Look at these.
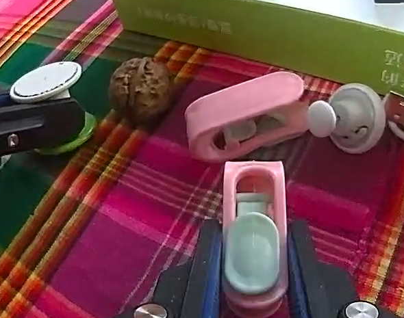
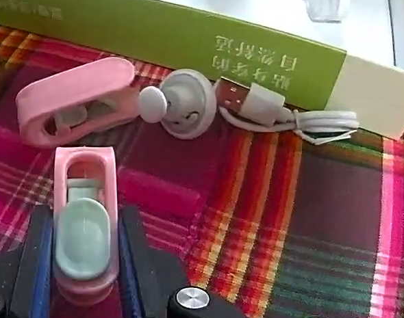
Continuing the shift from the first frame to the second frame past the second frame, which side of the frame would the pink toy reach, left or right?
Left.
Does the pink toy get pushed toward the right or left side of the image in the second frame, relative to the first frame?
Left.
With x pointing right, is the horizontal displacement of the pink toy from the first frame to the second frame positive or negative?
Negative.
